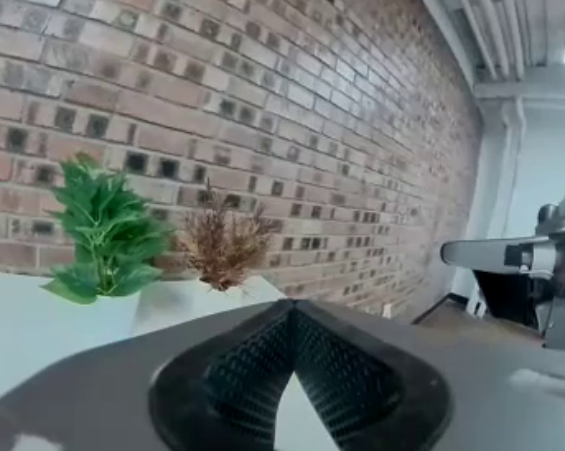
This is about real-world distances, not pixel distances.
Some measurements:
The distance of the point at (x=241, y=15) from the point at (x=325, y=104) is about 39.7 centimetres.
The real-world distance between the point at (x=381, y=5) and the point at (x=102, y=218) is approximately 131.5 centimetres.
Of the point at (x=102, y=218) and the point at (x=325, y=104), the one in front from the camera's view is the point at (x=102, y=218).
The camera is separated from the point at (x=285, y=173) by 75.7 centimetres.
